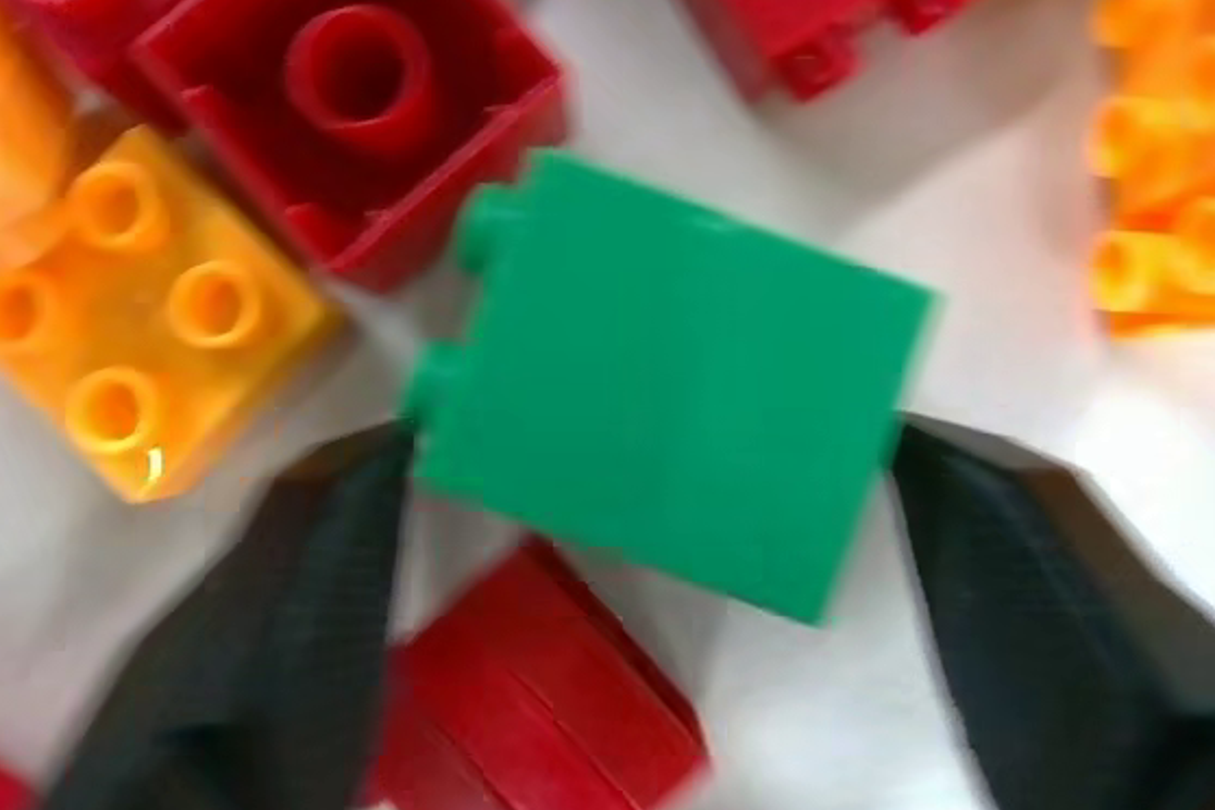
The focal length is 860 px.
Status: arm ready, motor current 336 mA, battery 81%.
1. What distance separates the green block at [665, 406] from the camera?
0.09 metres
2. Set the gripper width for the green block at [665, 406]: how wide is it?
0.04 metres
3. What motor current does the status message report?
336 mA
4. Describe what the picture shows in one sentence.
A green toy brick sits between two dark gripper fingers, with red and yellow-orange bricks around it on a pale surface.
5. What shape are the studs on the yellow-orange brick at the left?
They are round and hollow, like short tubes.
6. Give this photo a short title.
Gripper with colourful toy bricks
